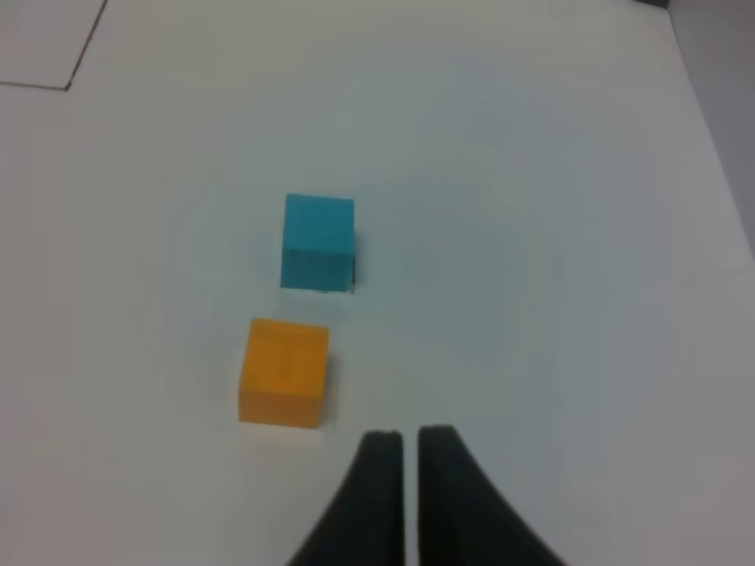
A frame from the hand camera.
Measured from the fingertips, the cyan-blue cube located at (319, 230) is 11.4 inches away.
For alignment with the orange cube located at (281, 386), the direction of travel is left.
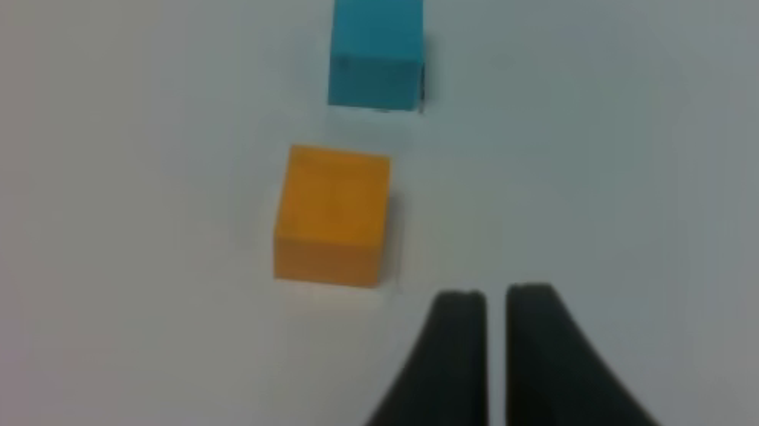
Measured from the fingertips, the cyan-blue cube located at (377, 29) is 11.4 inches away.
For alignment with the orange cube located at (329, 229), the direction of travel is left.
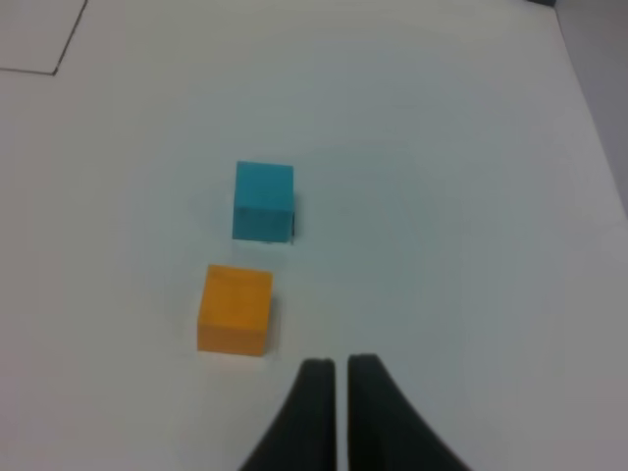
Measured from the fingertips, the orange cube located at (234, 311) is 9.2 inches away.
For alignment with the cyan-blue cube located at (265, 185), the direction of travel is left.
